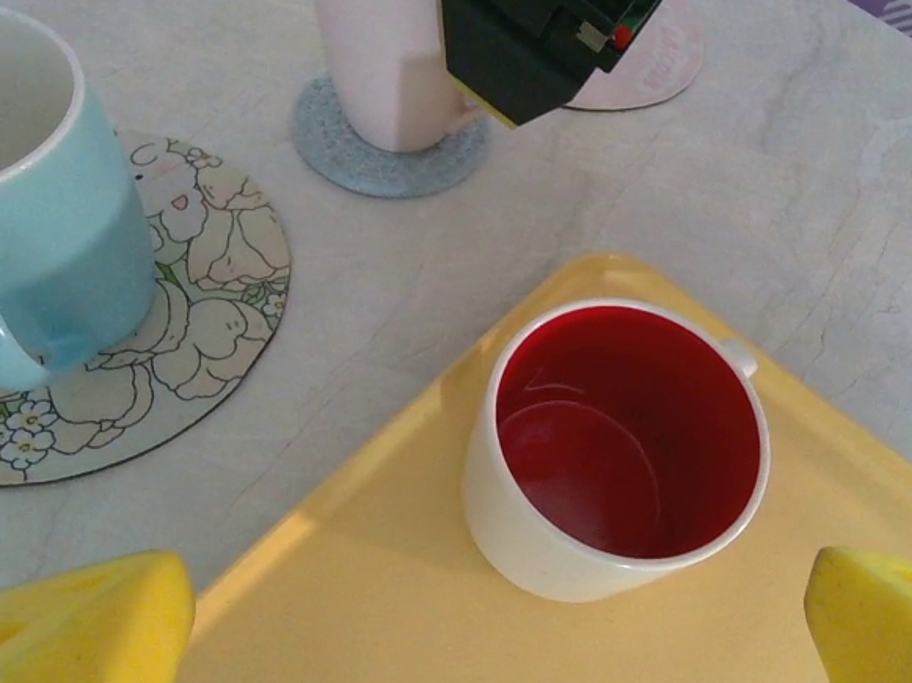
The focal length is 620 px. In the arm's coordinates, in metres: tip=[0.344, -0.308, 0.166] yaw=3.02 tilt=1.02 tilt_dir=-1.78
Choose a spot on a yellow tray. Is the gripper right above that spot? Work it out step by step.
Yellow tray: at (364, 616)
Spot straight below the gripper: (436, 669)
Error right in the picture ≈ -0.025 m
Error up in the picture ≈ 0.017 m
Picture right, in the arm's axes = (cos(yaw), sin(yaw)) = (cos(3.02), sin(3.02)) = (-0.993, 0.121)
Picture up, in the arm's axes = (-sin(yaw), cos(yaw)) = (-0.121, -0.993)
Move = error right × picture right + error up × picture up = -0.025 × (-0.993, 0.121) + 0.017 × (-0.121, -0.993) = (0.023, -0.020) m
Goal = tip + move = (0.344, -0.308) + (0.023, -0.020) = (0.367, -0.328) m
Distance to move = √(0.023² + (-0.020)²) = 0.030 m
Lined up (within 0.02 m)? 0.030 ≥ 0.02, so no
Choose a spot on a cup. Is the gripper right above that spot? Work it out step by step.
Cup: at (74, 233)
Spot straight below the gripper: (436, 669)
Error right in the picture ≈ -0.123 m
Error up in the picture ≈ 0.113 m
Picture right, in the arm's axes = (cos(yaw), sin(yaw)) = (cos(3.02), sin(3.02)) = (-0.993, 0.121)
Picture up, in the arm's axes = (-sin(yaw), cos(yaw)) = (-0.121, -0.993)
Move = error right × picture right + error up × picture up = -0.123 × (-0.993, 0.121) + 0.113 × (-0.121, -0.993) = (0.108, -0.127) m
Goal = tip + move = (0.344, -0.308) + (0.108, -0.127) = (0.452, -0.435) m
Distance to move = √(0.108² + (-0.127)²) = 0.167 m
Lined up (within 0.02 m)? 0.167 ≥ 0.02, so no
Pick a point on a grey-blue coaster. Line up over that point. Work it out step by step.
Grey-blue coaster: at (371, 170)
Spot straight below the gripper: (436, 669)
Error right in the picture ≈ -0.044 m
Error up in the picture ≈ 0.224 m
Picture right, in the arm's axes = (cos(yaw), sin(yaw)) = (cos(3.02), sin(3.02)) = (-0.993, 0.121)
Picture up, in the arm's axes = (-sin(yaw), cos(yaw)) = (-0.121, -0.993)
Move = error right × picture right + error up × picture up = -0.044 × (-0.993, 0.121) + 0.224 × (-0.121, -0.993) = (0.017, -0.228) m
Goal = tip + move = (0.344, -0.308) + (0.017, -0.228) = (0.361, -0.536) m
Distance to move = √(0.017² + (-0.228)²) = 0.229 m
Lined up already (within 0.02 m)? 0.229 ≥ 0.02, so no
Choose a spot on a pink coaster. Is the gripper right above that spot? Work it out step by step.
Pink coaster: at (661, 63)
Spot straight below the gripper: (436, 669)
Error right in the picture ≈ 0.129 m
Error up in the picture ≈ 0.349 m
Picture right, in the arm's axes = (cos(yaw), sin(yaw)) = (cos(3.02), sin(3.02)) = (-0.993, 0.121)
Picture up, in the arm's axes = (-sin(yaw), cos(yaw)) = (-0.121, -0.993)
Move = error right × picture right + error up × picture up = 0.129 × (-0.993, 0.121) + 0.349 × (-0.121, -0.993) = (-0.170, -0.331) m
Goal = tip + move = (0.344, -0.308) + (-0.170, -0.331) = (0.174, -0.639) m
Distance to move = √((-0.170)² + (-0.331)²) = 0.372 m
Lined up (within 0.02 m)? 0.372 ≥ 0.02, so no
